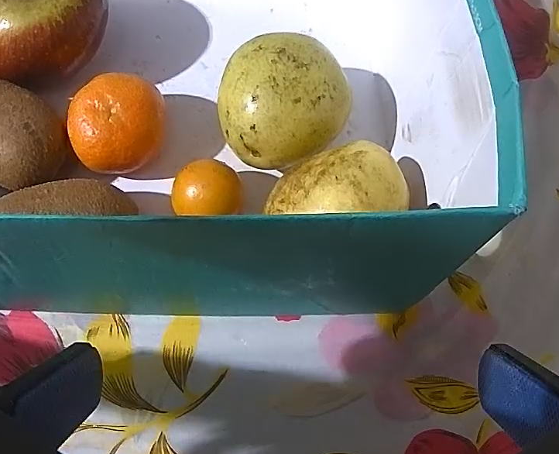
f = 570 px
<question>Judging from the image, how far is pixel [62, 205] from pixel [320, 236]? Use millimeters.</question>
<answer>110mm</answer>
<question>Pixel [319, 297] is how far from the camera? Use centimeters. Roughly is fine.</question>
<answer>22cm</answer>
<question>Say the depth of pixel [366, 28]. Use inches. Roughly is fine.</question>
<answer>12in</answer>
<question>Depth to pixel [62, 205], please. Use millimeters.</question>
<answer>213mm</answer>
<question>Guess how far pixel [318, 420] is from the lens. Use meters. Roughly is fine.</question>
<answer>0.23m</answer>
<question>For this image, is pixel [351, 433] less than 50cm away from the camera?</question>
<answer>Yes</answer>
